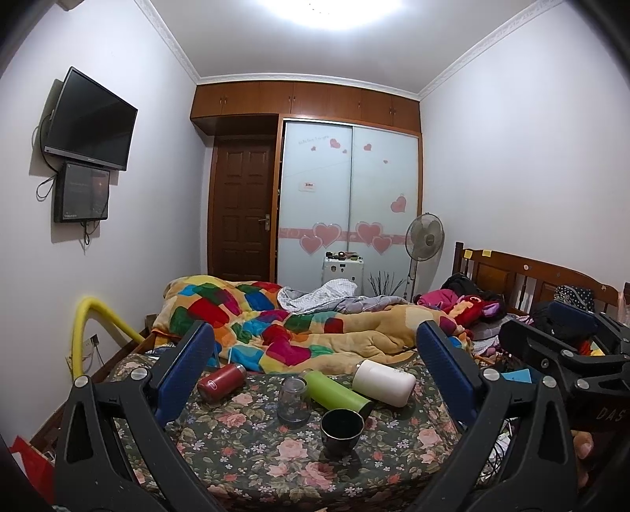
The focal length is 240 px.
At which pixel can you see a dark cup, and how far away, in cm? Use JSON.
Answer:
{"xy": [341, 431], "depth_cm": 34.6}

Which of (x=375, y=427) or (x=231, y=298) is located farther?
(x=231, y=298)

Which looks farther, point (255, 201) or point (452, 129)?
point (255, 201)

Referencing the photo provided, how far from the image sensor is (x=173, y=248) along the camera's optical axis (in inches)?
83.24

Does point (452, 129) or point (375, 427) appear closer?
point (375, 427)

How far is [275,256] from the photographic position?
2.364 m

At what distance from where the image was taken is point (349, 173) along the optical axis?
2324 mm

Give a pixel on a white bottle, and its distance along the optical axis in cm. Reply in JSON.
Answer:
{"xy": [383, 382], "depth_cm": 44.9}

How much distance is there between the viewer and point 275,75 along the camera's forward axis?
2041 mm

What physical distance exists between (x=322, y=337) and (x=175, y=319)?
608 millimetres

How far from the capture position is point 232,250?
291.0cm

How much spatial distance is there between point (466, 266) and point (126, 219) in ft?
8.160

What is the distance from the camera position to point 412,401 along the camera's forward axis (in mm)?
456

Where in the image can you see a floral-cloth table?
(244,465)

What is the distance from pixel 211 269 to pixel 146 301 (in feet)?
4.415

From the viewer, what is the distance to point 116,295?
1.185m

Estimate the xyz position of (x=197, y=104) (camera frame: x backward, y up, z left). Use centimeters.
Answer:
(-204.5, 162.5, 129.4)

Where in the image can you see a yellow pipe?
[78,331]

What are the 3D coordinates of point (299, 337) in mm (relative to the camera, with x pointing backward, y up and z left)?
(-924, -333, 68)

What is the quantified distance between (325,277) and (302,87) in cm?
197.9

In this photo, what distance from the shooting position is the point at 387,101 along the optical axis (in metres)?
2.215

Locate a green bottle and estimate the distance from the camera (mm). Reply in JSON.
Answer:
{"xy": [338, 394], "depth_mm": 431}

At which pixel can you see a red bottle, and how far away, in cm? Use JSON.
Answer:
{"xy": [221, 381], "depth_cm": 45.1}
